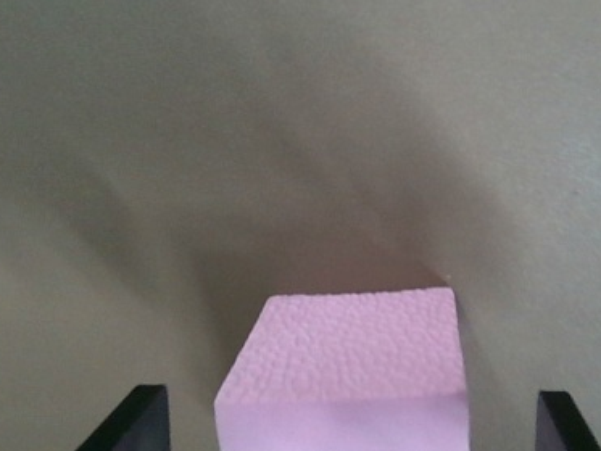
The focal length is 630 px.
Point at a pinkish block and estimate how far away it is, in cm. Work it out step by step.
Location: (344, 395)
Opposite edges: (218, 432), (468, 426)
Apparent size = √((468 - 218)² + (432 - 426)²) = 250 px
Real size ≈ 5.5 cm
Depth = focal length × real size / apparent size = 630 × 5.5 / 250 = 13.9 cm
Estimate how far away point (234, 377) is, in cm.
14.7
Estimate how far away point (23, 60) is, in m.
0.183
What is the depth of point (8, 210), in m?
0.194
